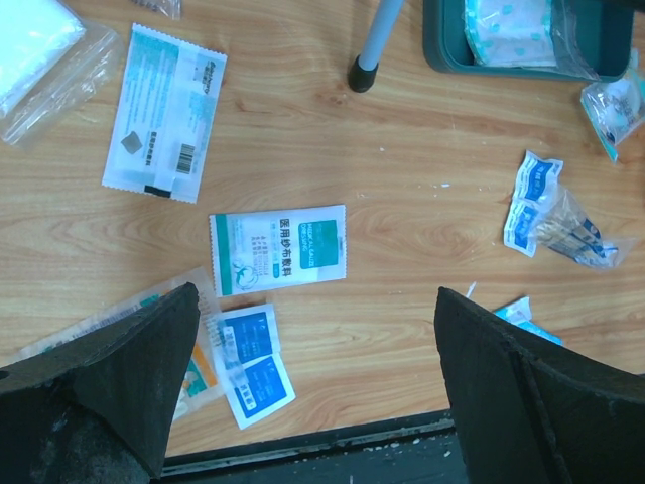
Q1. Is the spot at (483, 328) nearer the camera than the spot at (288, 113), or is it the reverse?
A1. the spot at (483, 328)

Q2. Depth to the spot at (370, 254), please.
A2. 359 millimeters

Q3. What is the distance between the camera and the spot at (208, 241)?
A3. 307 millimeters

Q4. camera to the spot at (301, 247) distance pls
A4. 332 millimeters

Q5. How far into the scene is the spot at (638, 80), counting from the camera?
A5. 427 millimeters

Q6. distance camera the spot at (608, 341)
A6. 496 millimeters

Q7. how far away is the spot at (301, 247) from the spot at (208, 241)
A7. 70 millimeters

